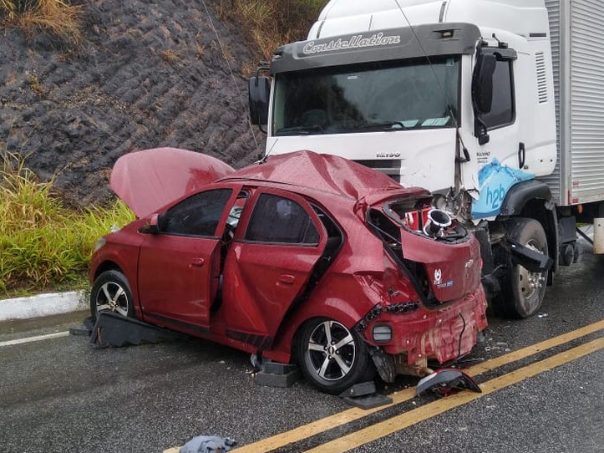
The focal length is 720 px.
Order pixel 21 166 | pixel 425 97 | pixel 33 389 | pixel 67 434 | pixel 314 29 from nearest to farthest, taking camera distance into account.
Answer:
pixel 67 434 < pixel 33 389 < pixel 425 97 < pixel 314 29 < pixel 21 166

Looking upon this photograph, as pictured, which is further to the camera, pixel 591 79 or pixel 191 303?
pixel 591 79

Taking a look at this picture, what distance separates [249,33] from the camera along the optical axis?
1453cm

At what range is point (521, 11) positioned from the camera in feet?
23.2

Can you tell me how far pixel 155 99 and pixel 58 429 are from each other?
8256 millimetres

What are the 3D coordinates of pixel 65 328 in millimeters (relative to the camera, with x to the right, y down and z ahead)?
(-2214, 966, 6949)

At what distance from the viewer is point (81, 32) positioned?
38.4ft

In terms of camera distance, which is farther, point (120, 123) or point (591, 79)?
point (120, 123)

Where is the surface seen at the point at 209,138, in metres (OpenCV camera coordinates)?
(-1.54, -1.48, 12.30)

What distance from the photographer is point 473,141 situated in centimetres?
612

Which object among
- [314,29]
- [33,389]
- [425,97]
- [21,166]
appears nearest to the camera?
[33,389]

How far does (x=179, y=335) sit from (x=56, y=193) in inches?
188

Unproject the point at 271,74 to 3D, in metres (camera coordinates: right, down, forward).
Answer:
(-0.30, -1.51, 7.27)

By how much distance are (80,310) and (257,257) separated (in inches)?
135

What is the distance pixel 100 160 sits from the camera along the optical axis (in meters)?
10.8

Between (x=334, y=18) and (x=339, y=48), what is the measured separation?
35.7 inches

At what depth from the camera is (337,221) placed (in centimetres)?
489

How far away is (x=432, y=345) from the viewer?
4.77m

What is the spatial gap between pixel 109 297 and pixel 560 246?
4.68 metres

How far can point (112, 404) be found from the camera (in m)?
4.80

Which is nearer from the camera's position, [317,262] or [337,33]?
[317,262]

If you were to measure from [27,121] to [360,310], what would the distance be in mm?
7364

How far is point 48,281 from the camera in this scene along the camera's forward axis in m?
8.18
